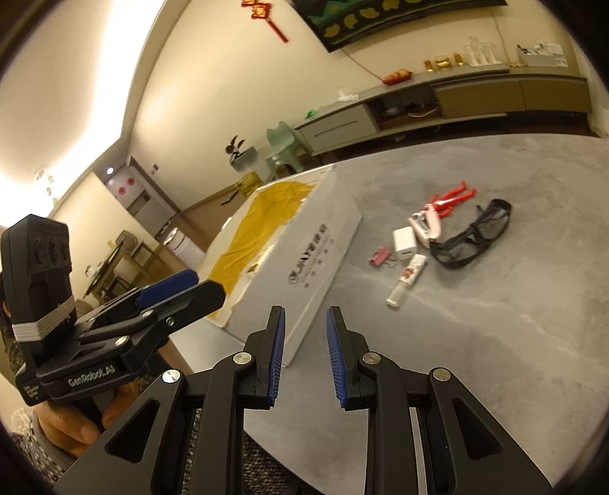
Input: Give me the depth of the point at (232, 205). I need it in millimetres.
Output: roughly 2910 mm
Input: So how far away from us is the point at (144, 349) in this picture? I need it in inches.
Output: roughly 3.4 in
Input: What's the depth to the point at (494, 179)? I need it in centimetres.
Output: roughly 29.4 cm
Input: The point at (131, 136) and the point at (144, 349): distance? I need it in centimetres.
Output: roughly 565.4 cm
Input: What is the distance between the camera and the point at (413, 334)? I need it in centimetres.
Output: roughly 23.7 cm
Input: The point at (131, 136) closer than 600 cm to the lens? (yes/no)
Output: yes
